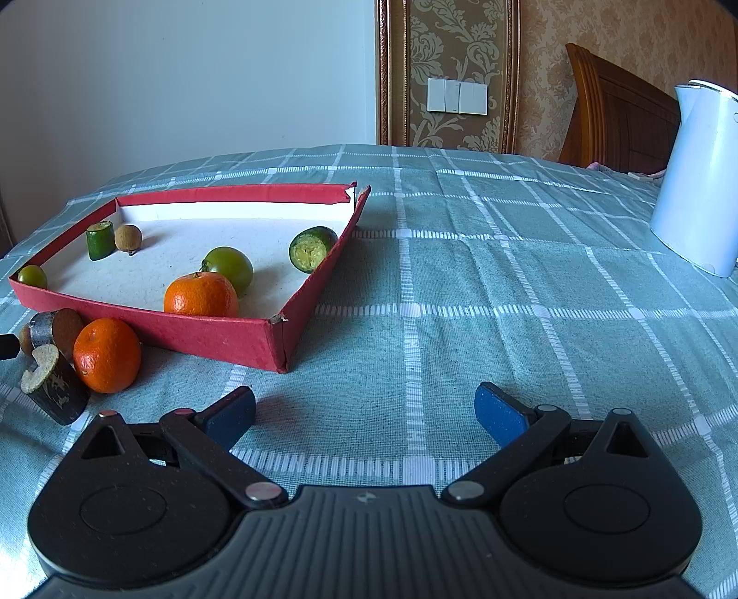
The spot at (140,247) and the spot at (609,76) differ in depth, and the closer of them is the spot at (140,247).
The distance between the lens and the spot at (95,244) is 0.265 m.
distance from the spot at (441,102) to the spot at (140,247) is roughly 0.771 m
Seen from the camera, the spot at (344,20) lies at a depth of 0.640 m.
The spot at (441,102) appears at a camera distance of 0.749 m.
